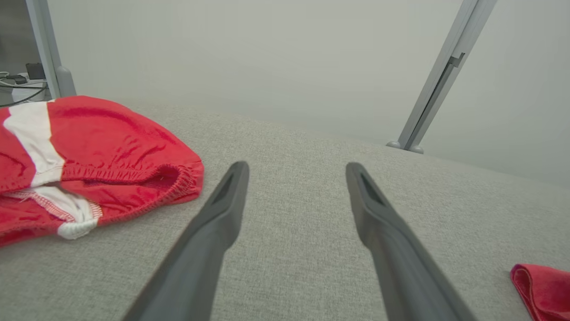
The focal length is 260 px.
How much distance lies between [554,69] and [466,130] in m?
0.235

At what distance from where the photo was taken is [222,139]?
350 millimetres

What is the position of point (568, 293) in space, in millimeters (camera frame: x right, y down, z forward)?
(239, 114, 191)

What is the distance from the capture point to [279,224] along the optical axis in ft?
0.784

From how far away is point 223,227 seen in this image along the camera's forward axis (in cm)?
8.0

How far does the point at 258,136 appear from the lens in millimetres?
376

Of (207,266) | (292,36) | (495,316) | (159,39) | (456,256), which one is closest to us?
(207,266)

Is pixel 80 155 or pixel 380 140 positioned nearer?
pixel 80 155

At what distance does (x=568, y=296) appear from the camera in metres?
0.190

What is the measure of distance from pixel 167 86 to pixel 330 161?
59.5 cm

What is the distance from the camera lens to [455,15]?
1.703 ft

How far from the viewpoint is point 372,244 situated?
75 millimetres

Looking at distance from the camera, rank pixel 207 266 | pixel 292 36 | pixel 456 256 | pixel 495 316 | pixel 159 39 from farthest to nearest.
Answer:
pixel 159 39 > pixel 292 36 > pixel 456 256 > pixel 495 316 > pixel 207 266

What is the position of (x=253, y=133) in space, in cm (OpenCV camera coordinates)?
(-4.6, -4.0, 38.5)

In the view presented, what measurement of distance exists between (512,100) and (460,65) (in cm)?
17.8

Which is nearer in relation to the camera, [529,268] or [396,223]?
[396,223]

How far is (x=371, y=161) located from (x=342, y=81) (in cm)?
34.6

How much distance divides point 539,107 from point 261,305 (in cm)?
81.9

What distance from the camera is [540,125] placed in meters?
0.613

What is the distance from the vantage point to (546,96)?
0.571 m

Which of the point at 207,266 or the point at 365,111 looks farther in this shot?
the point at 365,111

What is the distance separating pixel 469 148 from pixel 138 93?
3.174 feet

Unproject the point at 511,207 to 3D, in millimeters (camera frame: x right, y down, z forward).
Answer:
(305, 64, 319)
